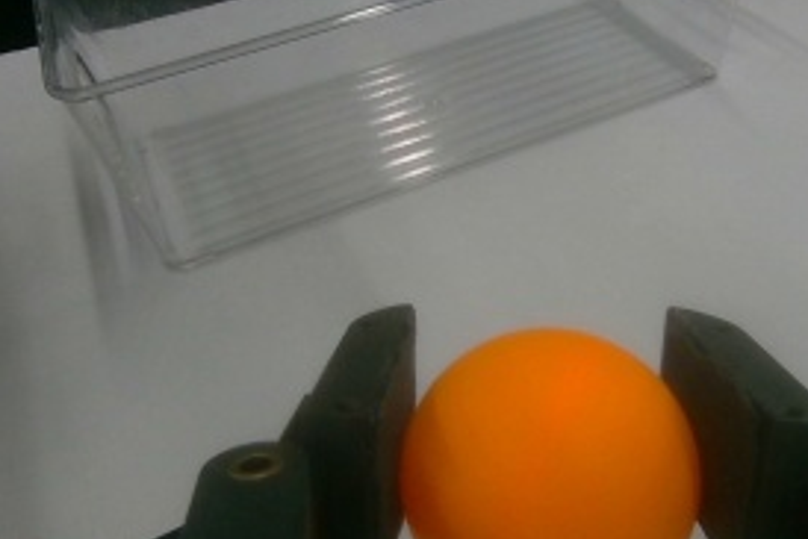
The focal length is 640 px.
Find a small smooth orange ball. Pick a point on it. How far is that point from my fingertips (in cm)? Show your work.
Where the fingertips would meet: pixel (530, 349), depth ≈ 11.2 cm
Small smooth orange ball: pixel (552, 484), depth ≈ 6.2 cm
Forward = object depth − fingertip depth = 6.2 − 11.2 = -5.0 cm
Right of the fingertips ≈ -0.2 cm
Down from the fingertips ≈ 1.0 cm
Straight-line distance = √(forward² + right² + down²) = √((-5.0)² + (-0.2)² + 1.0²) = 5.1 cm
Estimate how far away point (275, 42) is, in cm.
19.3
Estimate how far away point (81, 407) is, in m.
0.198
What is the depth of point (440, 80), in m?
0.283
